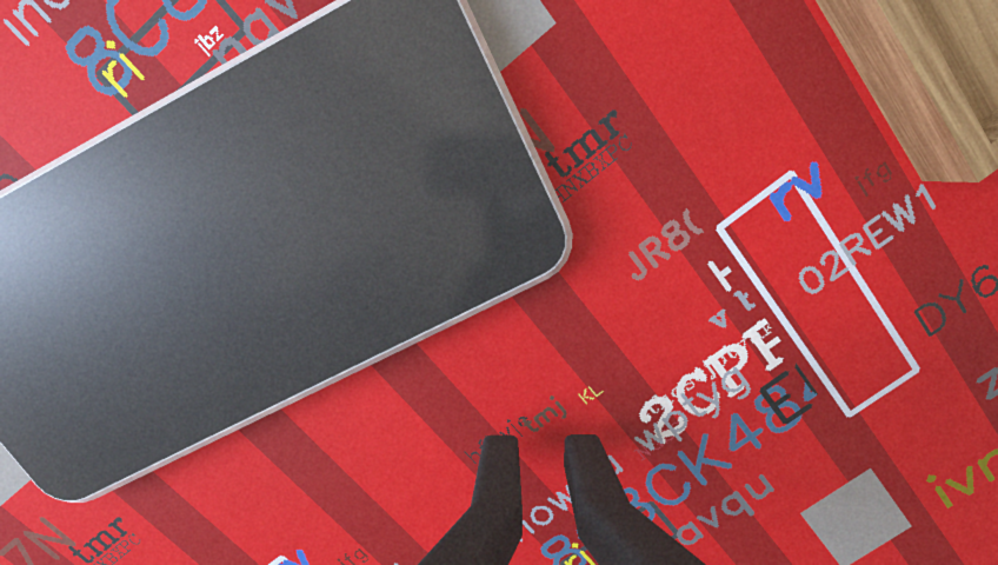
Query: Which way must you shift to be aligned with the point at [750, 86]: left or right? Format: JSON
Result: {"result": "right"}
Query: What vertical correction in the tool frame aligns the tool tip with the phone, in cm? Format: JSON Use signs: + is down.
Result: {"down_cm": -5.7}
Query: Forward gap along the gripper's axis between gripper tips and the point at [702, 8], in cm? Format: JSON
Result: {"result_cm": 1.3}
Query: Please give the three-axis offset from the jaws to the point at [713, 504]. In cm, please. Format: JSON Positive means left and down and forward.
Result: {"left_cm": -5.1, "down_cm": 2.3, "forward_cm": 0.7}
